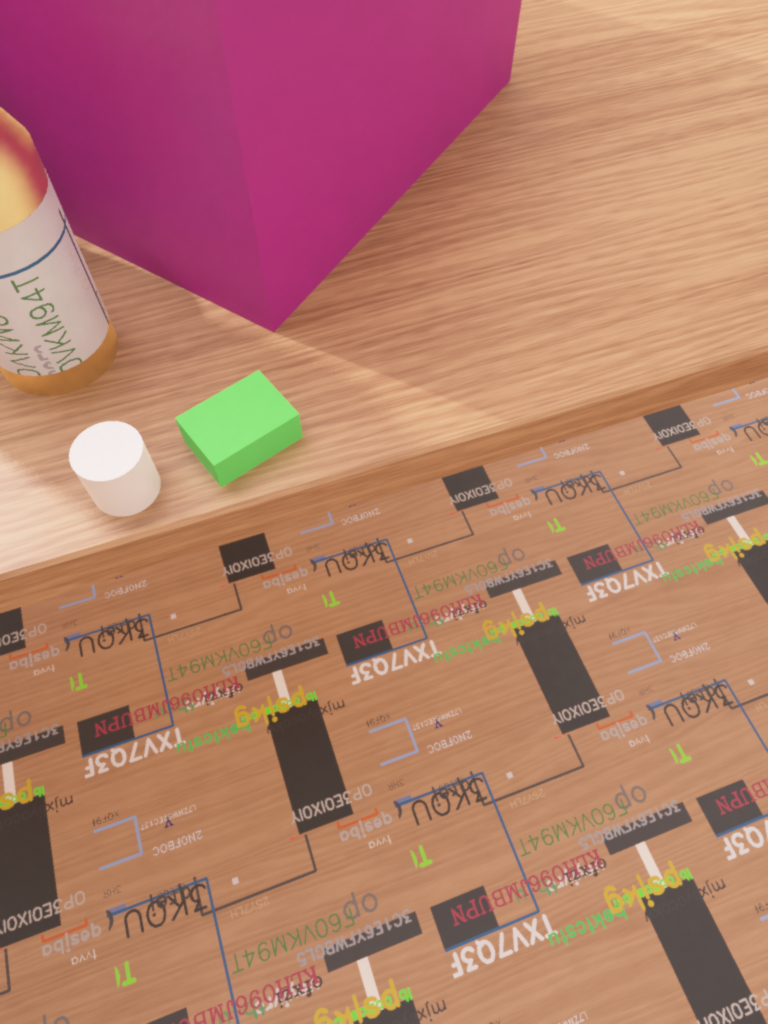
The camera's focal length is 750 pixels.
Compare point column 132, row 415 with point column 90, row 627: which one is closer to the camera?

Point column 132, row 415.

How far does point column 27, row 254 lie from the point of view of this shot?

29.7 centimetres.

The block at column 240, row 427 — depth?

32.9 centimetres.

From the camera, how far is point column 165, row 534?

32.8 centimetres.

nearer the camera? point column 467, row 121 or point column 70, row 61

Point column 70, row 61.

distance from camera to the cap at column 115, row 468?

30.5 centimetres.

